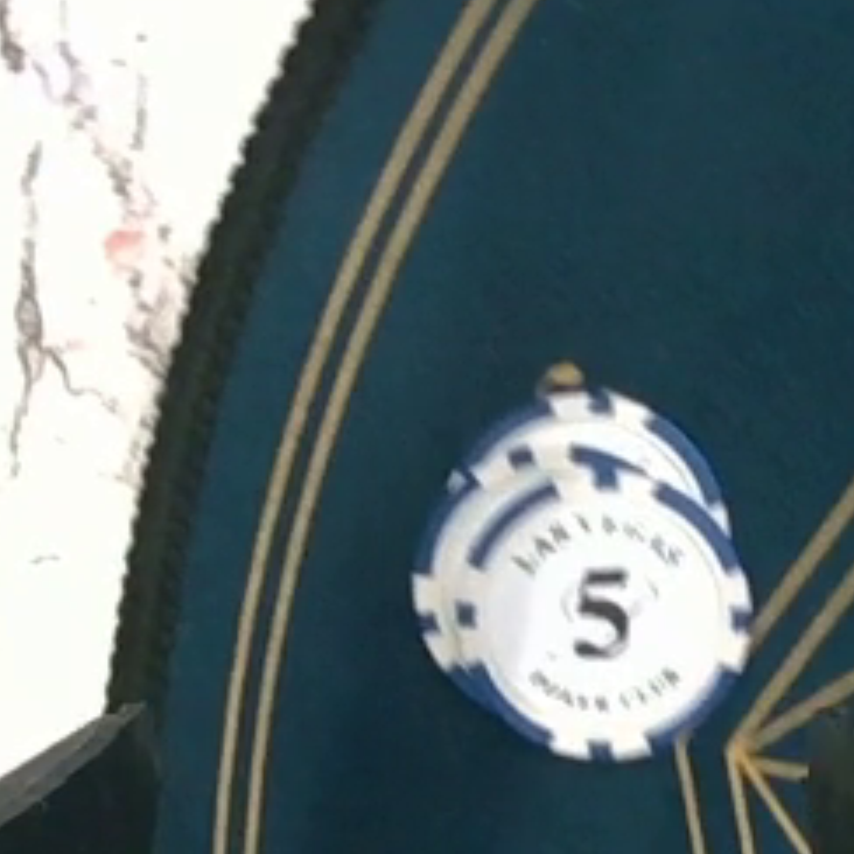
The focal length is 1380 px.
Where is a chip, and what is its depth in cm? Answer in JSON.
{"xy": [600, 593], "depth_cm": 19.0}
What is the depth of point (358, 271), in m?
0.19
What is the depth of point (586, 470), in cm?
18.9
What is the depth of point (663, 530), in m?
0.19
